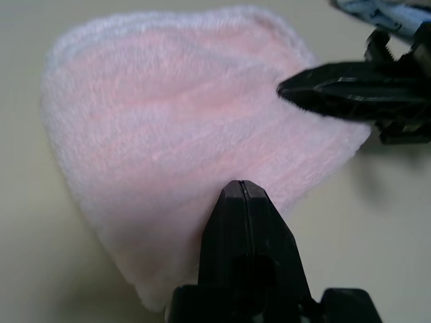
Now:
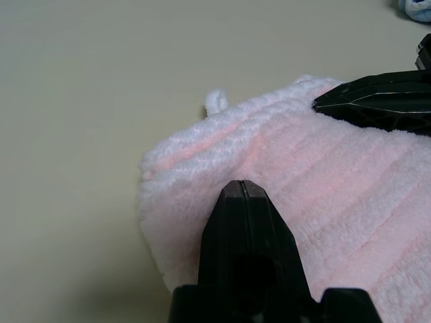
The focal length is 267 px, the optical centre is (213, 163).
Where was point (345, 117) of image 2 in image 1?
moved
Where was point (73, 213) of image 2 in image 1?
out of view
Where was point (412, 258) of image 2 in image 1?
[270, 177]
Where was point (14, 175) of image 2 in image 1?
out of view
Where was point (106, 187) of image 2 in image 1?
[12, 113]
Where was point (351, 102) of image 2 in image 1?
moved
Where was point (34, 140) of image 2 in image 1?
out of view
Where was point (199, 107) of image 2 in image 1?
hidden
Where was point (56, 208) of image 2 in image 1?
out of view
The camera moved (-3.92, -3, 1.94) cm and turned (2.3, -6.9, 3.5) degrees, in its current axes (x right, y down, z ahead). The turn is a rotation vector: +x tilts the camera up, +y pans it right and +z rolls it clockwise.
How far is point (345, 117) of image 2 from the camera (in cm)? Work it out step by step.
Match in image 1: it moved, so can't triangulate
Depth by eye: about 15.5 cm
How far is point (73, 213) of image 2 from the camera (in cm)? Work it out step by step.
Match in image 1: out of view, so can't triangulate
Depth by eye: about 14.0 cm
